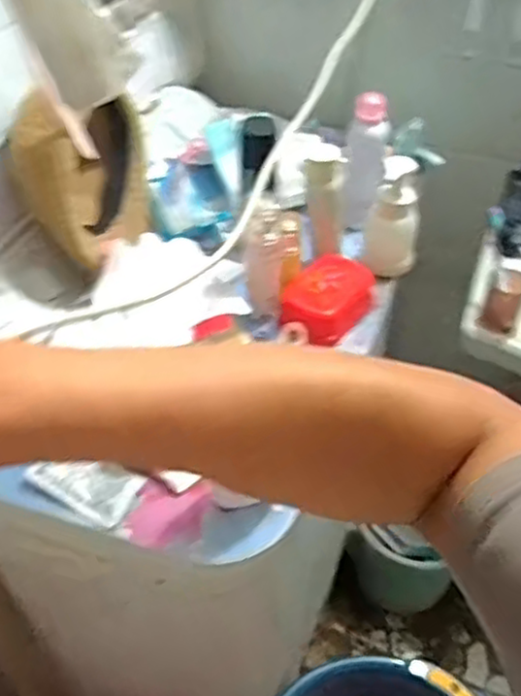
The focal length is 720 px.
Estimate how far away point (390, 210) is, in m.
0.926
